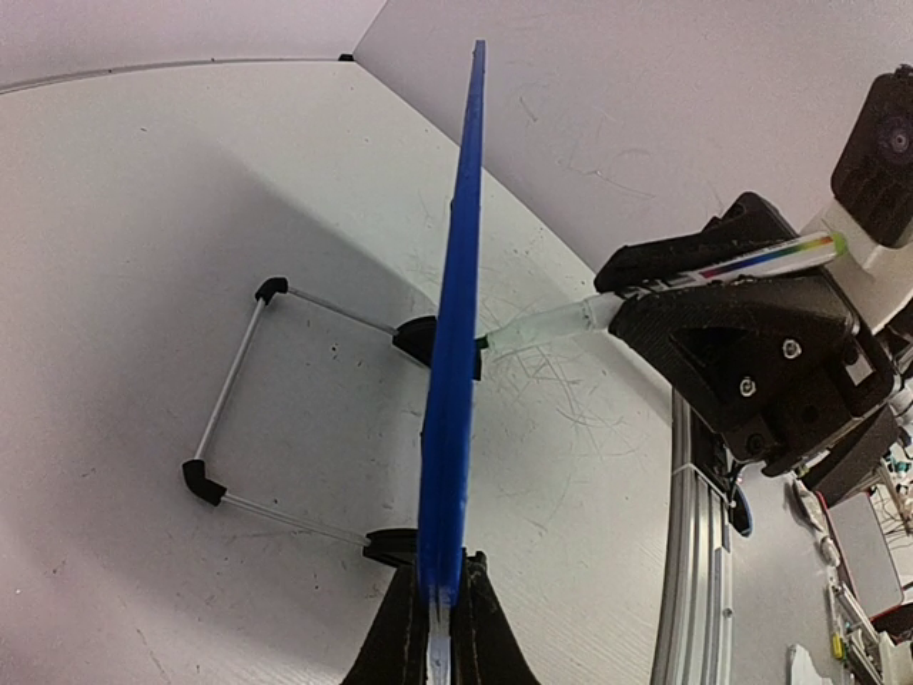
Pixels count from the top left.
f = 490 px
alignment move for the marker near column 803, row 253?
Aiming the tool tip at the marker near column 803, row 253 without moving forward requires 11.6 centimeters right and 5.6 centimeters up.
How far forward of the tool tip is the marker near column 803, row 253, along the tool axis?
Measured along the approach axis, the fingertips are short of the marker near column 803, row 253 by 6.4 centimeters.
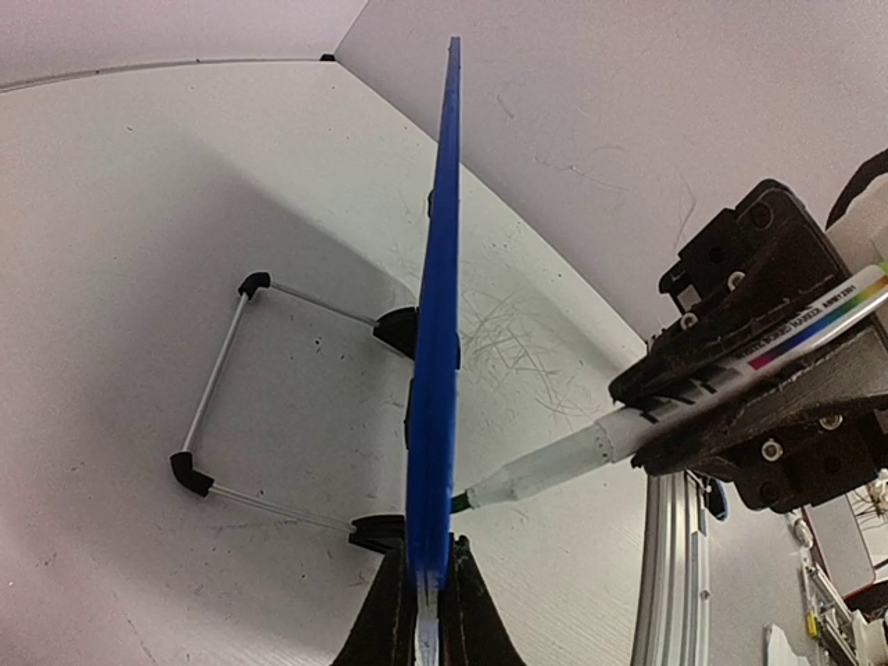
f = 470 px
alignment move for the marker near column 627, row 429?
Aiming the tool tip at the marker near column 627, row 429 without moving forward requires 3.7 centimeters right and 3.3 centimeters up.
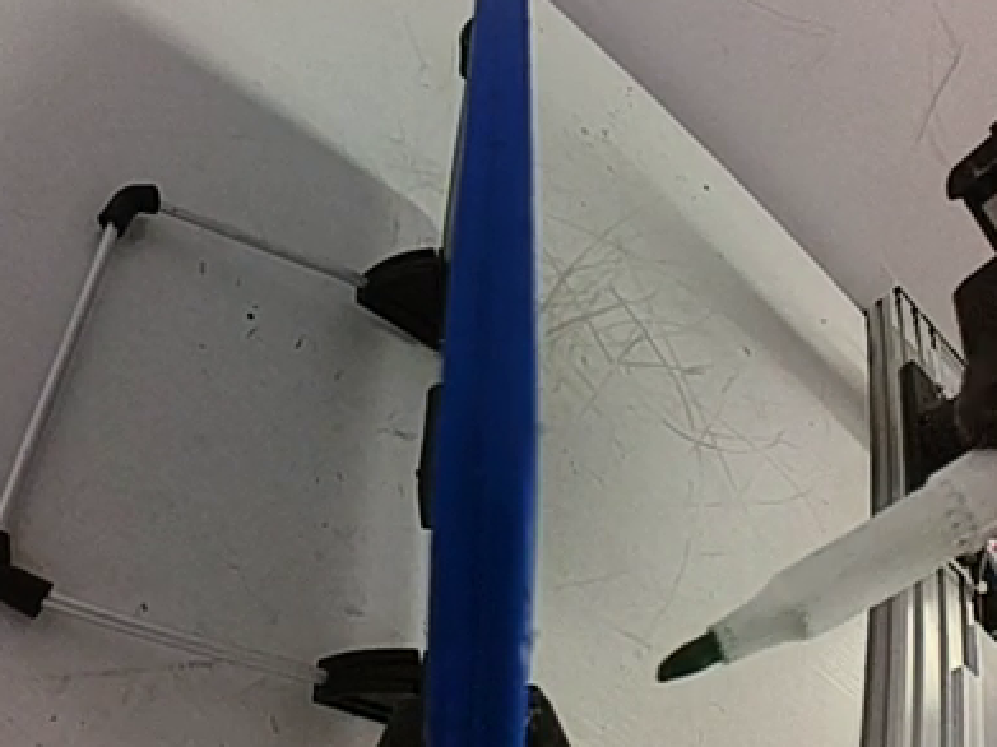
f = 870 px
alignment move for the marker near column 980, row 490?
Aiming the tool tip at the marker near column 980, row 490 without moving forward requires 5.1 centimeters right and 3.5 centimeters up.
